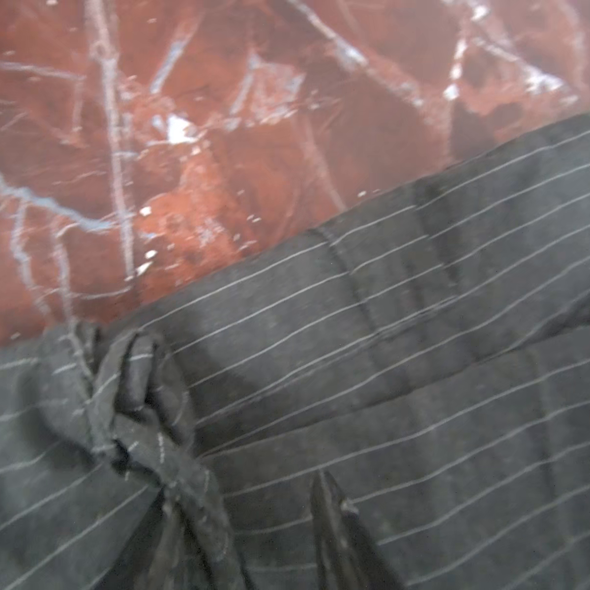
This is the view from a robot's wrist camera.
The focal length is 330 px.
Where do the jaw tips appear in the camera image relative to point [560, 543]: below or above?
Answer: above
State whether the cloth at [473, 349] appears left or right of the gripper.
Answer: right
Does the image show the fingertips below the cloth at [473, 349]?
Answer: yes
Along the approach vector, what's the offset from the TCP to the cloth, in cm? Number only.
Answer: 4.0
